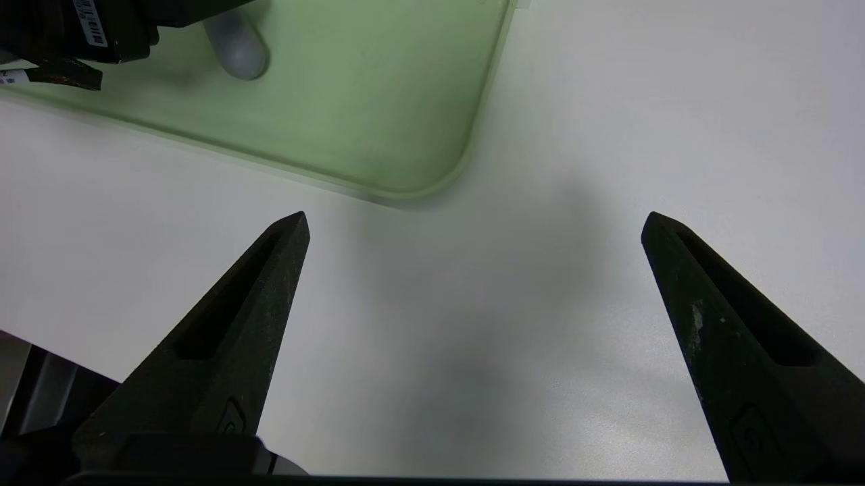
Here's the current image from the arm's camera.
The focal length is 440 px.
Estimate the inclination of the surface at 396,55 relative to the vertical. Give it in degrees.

90

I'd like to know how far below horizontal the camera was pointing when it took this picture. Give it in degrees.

76

